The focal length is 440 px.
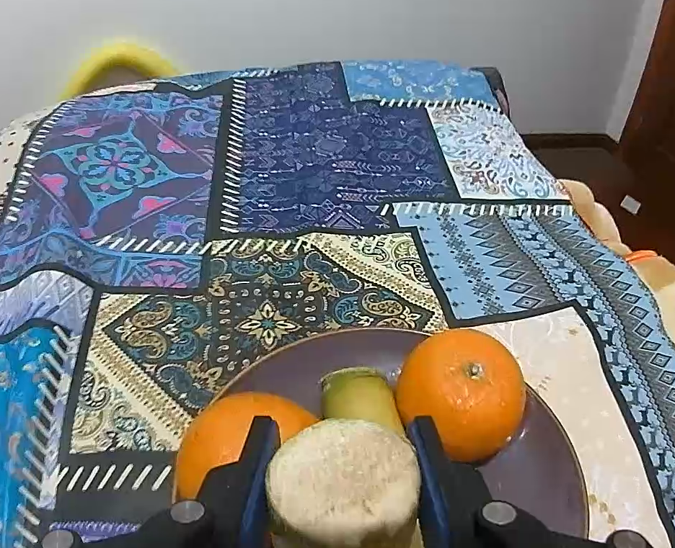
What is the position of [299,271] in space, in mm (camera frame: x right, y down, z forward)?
(-27, -2, 314)

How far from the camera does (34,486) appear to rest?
0.168m

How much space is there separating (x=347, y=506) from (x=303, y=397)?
0.132 meters

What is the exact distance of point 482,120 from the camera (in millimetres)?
446

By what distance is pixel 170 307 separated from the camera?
273mm

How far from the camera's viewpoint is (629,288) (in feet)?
0.976

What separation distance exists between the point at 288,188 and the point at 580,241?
26.1 cm

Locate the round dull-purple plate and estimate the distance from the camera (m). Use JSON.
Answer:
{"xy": [547, 479], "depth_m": 0.185}

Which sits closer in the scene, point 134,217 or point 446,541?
point 446,541

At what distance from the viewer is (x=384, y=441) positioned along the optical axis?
0.099 meters

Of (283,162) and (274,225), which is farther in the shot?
(283,162)

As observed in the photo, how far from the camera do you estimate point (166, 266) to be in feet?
0.985

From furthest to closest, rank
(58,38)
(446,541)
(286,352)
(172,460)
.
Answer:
(58,38) > (286,352) > (172,460) > (446,541)

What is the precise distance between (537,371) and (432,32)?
132.0 cm

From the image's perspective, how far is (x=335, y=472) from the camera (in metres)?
0.091

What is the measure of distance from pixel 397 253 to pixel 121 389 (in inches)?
8.48

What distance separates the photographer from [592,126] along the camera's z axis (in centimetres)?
181.9

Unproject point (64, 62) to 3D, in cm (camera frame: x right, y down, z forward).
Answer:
(-70.5, -57.0, 90.0)
